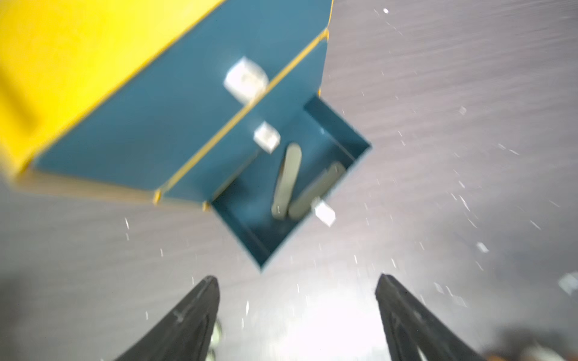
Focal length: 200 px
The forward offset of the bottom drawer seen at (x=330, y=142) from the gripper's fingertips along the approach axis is 23.0 centimeters.
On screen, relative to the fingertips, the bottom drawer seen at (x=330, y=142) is higher.
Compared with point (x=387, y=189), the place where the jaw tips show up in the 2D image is lower.
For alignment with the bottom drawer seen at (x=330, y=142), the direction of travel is right.
